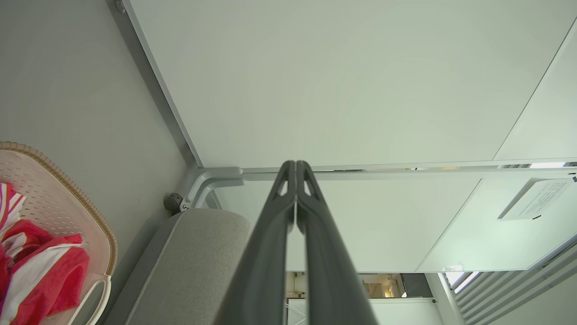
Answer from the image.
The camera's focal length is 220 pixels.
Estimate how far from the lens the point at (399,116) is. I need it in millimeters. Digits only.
707
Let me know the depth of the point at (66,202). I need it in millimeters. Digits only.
342
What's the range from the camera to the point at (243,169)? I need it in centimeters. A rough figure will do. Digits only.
89
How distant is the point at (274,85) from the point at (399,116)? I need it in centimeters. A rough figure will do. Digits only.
41
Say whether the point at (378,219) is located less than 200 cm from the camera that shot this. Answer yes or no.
Yes
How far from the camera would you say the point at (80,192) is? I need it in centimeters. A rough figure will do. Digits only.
33
